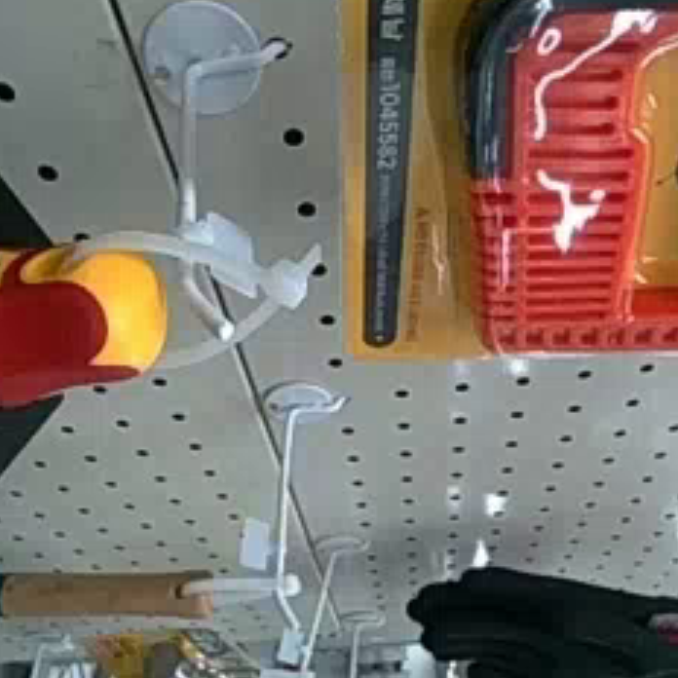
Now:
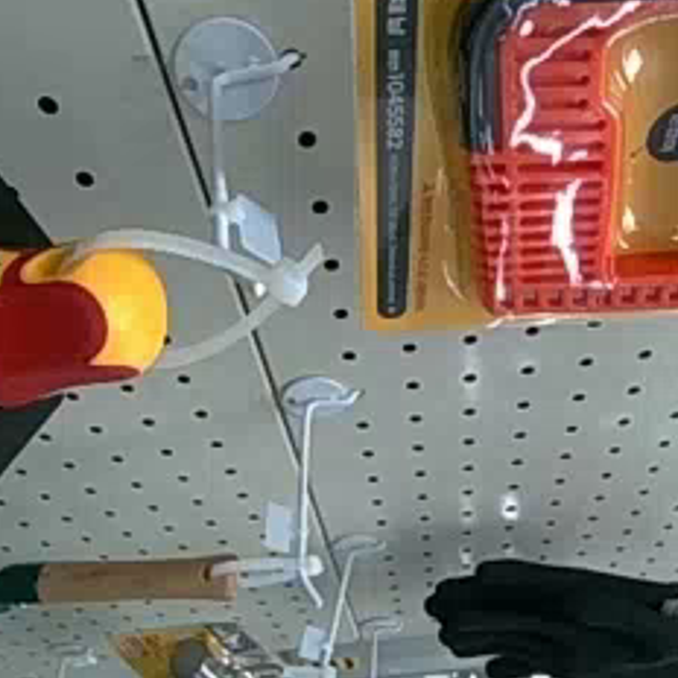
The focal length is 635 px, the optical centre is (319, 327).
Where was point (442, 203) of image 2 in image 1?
[439, 224]
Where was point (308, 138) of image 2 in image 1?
[294, 136]
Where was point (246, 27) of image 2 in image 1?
[224, 11]
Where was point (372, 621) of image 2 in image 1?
[354, 614]
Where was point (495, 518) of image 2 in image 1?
[482, 522]
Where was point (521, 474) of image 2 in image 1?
[511, 481]
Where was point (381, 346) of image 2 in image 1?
hidden
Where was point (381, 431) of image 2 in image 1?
[367, 436]
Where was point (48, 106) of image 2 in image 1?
[3, 93]
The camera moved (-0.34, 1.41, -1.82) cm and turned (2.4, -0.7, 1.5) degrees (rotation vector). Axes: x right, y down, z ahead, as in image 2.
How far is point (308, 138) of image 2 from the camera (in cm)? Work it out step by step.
Match in image 1: (294, 136)
Lens distortion: small
Corrected for the turn = (294, 136) rotated by (-2.4, 0.7, -1.5) degrees = (297, 165)
Shift in y = 165 − 138 = 27 px
Pixels from centre = 165 − 327 = -162 px
Depth = (focal length × move down − pixels from centre × move ahead) / shift = (635 × 1.41 − (-162) × (-1.82)) / 27 = (895.35 − 294.84) / 27 = 600.51 / 27 = 22.2 cm
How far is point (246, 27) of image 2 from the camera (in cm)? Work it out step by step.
Match in image 1: (224, 11)
Lens distortion: small
Corrected for the turn = (224, 11) rotated by (-2.4, 0.7, -1.5) degrees = (226, 46)
Shift in x = 226 − 246 = -20 px
Pixels from centre = 226 − 319 = -93 px
Depth = (focal length × move right − pixels from centre × move ahead) / shift = (635 × (-0.34) − (-93) × (-1.82)) / (-20) = (-215.9 − 169.26) / (-20) = -385.16 / (-20) = 19.3 cm
